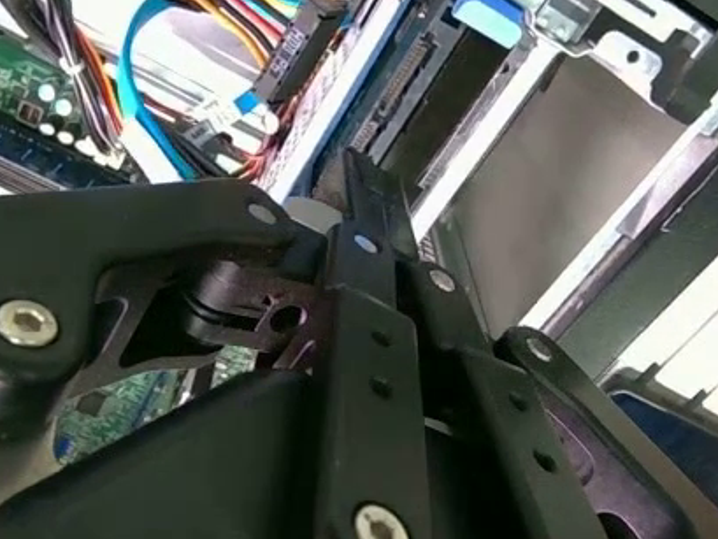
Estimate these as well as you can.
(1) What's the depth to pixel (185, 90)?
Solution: 33 centimetres
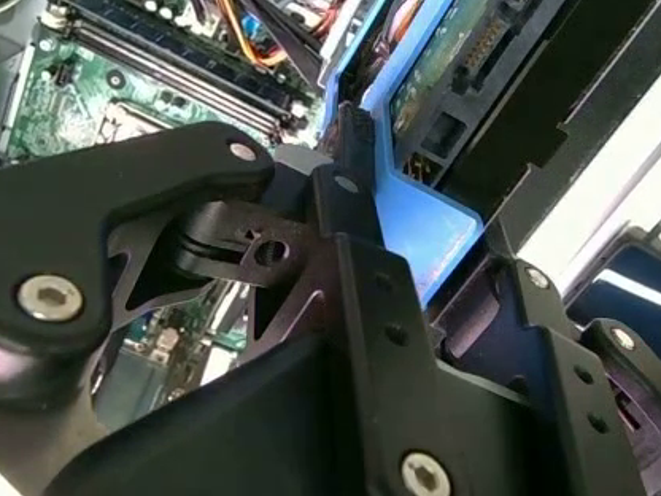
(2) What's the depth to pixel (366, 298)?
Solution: 9 centimetres
